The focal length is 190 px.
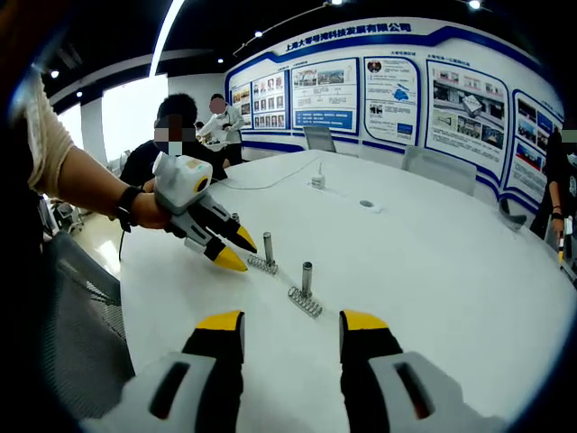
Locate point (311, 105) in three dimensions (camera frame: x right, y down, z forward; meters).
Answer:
(0.273, -1.683, 2.349)

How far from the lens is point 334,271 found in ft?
0.928

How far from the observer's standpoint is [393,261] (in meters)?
0.295

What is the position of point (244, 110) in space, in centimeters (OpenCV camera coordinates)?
(-103.4, -243.9, 350.3)

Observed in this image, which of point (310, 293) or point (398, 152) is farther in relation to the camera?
point (398, 152)

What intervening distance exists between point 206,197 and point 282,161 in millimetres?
702

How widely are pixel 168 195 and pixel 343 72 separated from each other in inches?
100.12

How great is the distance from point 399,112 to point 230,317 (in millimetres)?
2258

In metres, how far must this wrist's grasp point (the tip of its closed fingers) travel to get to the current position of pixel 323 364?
0.099

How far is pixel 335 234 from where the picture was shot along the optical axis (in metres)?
0.369

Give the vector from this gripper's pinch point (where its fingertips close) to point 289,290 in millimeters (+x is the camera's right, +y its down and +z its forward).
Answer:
(-8, 32, 126)

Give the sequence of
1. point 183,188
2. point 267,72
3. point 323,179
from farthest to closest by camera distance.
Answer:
point 267,72
point 323,179
point 183,188

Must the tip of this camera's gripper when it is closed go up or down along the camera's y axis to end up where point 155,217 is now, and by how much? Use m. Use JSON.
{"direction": "up", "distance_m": 0.069}

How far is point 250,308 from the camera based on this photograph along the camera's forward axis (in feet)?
0.742

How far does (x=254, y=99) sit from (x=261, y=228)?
3.759m

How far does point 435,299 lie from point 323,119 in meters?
2.636

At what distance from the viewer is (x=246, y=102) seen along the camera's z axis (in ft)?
11.007

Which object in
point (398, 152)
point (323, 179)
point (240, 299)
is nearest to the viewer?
point (240, 299)

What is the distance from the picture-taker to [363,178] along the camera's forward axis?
2.295ft

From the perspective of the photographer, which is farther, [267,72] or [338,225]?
[267,72]

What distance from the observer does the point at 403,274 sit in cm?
26.5

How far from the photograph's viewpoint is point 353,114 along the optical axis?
77.70 inches

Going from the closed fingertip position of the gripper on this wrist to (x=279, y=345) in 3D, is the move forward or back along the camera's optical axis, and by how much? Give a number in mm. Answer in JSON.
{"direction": "forward", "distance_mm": 56}

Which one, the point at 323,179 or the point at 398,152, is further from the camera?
the point at 398,152

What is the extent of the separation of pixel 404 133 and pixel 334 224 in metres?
1.926

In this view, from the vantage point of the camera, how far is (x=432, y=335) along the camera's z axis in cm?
16.4

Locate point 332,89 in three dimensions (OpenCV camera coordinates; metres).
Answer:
(0.519, -1.743, 1.998)
